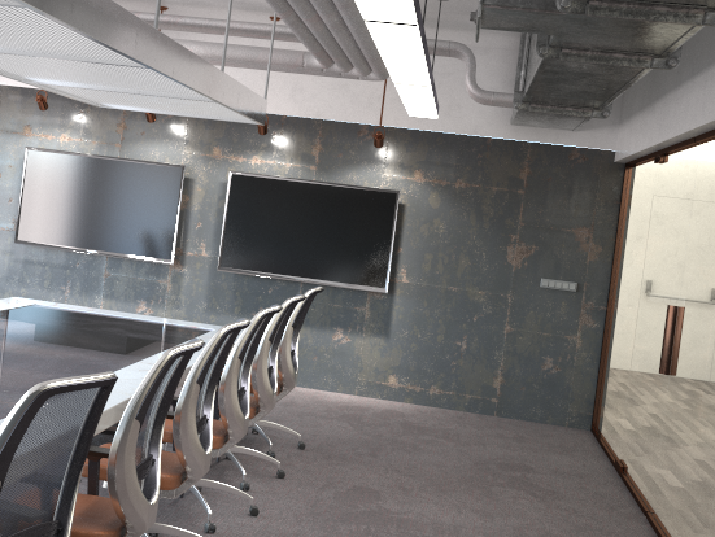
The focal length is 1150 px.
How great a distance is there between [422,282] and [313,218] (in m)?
1.17

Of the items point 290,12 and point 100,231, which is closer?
point 290,12

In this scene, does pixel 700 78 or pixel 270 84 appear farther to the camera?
pixel 270 84

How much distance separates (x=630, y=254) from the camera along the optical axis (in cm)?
983

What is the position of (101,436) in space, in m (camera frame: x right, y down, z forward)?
(-1.64, 1.08, 7.32)

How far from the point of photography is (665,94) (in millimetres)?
8241

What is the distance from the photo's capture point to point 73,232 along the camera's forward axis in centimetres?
1094

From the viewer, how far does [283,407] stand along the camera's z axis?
31.8 ft

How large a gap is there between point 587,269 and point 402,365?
1887 mm

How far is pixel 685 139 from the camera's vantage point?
7728mm

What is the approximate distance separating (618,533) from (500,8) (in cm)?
346

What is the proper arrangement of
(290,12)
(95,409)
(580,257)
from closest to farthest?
(95,409) < (290,12) < (580,257)

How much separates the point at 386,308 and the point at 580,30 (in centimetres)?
563

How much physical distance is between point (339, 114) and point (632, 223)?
2838 mm

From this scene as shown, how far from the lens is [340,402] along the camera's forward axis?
10368 millimetres

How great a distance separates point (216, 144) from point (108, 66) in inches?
195

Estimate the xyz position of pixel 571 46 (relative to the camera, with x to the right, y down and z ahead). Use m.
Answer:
(1.08, -1.13, 5.93)

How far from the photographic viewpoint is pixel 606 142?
1060 centimetres

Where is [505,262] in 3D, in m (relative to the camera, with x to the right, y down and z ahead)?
(1.35, -0.06, 10.72)

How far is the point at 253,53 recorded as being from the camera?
9.05 m

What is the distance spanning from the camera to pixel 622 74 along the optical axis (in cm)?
675

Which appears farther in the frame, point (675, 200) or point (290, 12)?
point (675, 200)

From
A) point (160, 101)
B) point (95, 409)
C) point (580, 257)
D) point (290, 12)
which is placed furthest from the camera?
point (580, 257)
